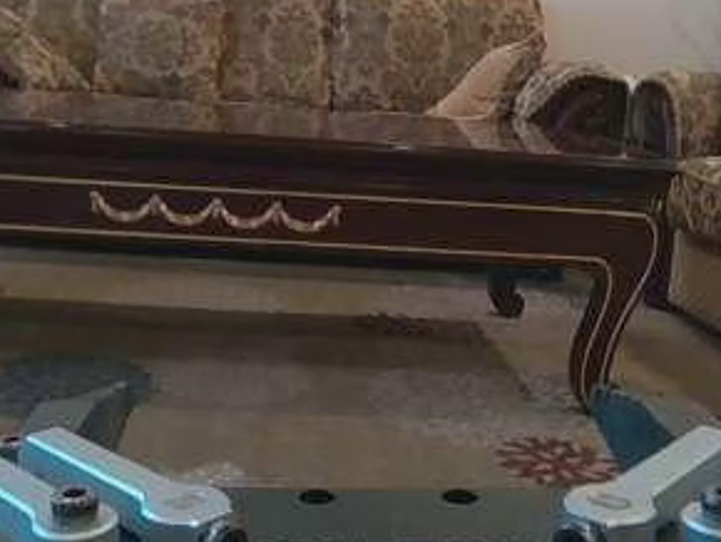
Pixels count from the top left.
* **depth at pixel (299, 197) (m):** 1.78
* **sensor-to-pixel (583, 11) distance (m):** 3.84
* **pixel (45, 381) or pixel (354, 336) nearer camera:** pixel (45, 381)
* **pixel (113, 195) depth value (m):** 1.75
* **range to pixel (70, 18) (m):** 3.32
